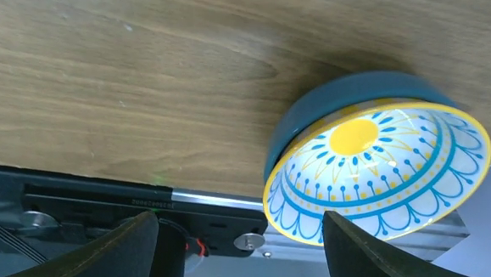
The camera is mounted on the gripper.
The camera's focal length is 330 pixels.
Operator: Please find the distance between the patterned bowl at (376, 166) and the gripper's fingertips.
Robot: 12.6cm
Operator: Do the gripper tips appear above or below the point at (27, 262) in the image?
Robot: above
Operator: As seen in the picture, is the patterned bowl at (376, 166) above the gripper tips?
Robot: yes
